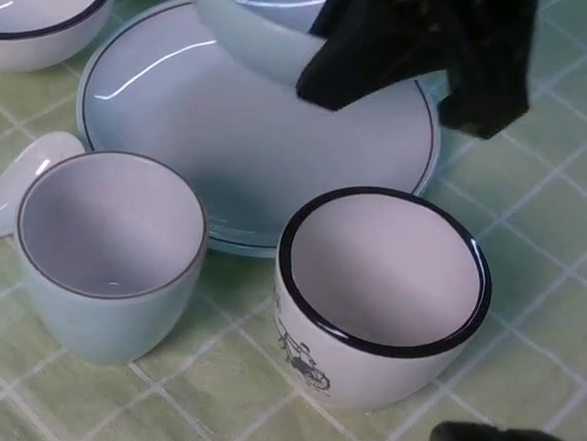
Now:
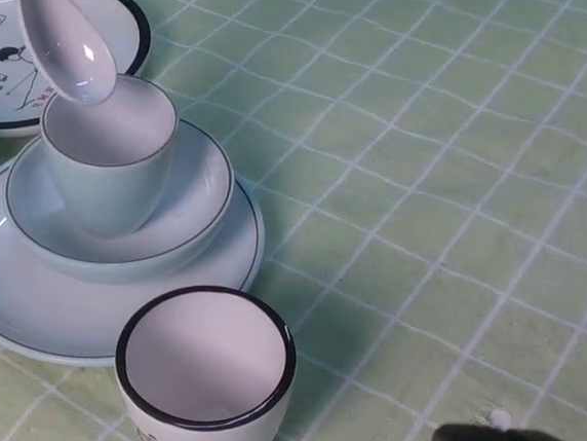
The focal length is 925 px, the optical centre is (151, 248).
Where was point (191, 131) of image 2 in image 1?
hidden
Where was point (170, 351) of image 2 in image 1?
[334, 254]
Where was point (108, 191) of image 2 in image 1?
[287, 59]
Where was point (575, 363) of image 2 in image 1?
out of view
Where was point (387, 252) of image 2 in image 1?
[569, 194]
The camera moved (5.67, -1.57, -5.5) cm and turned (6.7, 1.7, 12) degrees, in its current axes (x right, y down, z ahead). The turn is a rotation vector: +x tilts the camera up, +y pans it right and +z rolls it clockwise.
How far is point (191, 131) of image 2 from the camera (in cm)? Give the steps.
Match in image 1: hidden, so can't triangulate
Depth by eye ≈ 53.9 cm
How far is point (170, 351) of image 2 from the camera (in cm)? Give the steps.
Match in image 1: (334, 254)
Lens distortion: small
Corrected for the turn = (334, 254) rotated by (-6.7, -1.7, -12) degrees = (315, 326)
Disparity in x = 315 - 170 = 145 px
Pixels from centre = 315 - 151 = 164 px
Depth = (focal length × move right - pixels from centre × move ahead) / disparity = (925 × 5.67 - 164 × (-5.5)) / 145 = (5244.75 - (-902)) / 145 = 6146.75 / 145 = 42.4 cm
